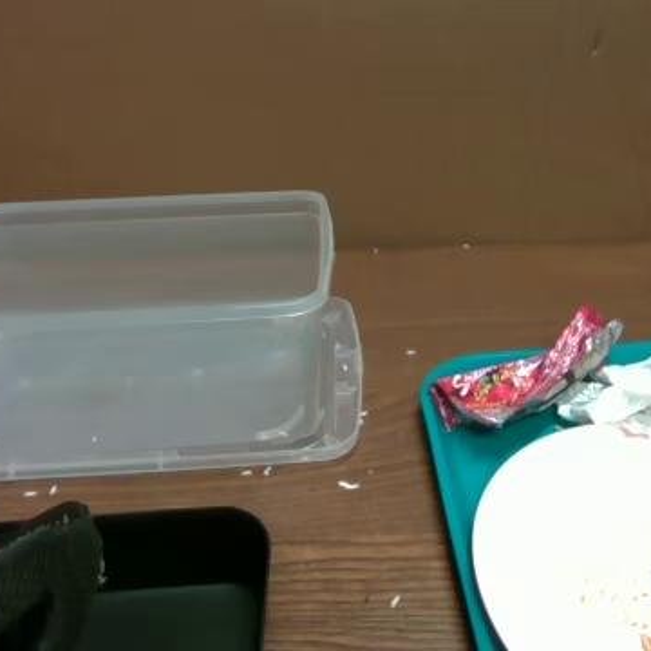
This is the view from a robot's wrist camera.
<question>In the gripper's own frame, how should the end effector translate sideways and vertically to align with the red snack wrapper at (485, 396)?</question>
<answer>65 mm to the right, 127 mm down</answer>
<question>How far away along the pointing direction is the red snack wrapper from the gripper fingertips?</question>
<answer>238 mm</answer>
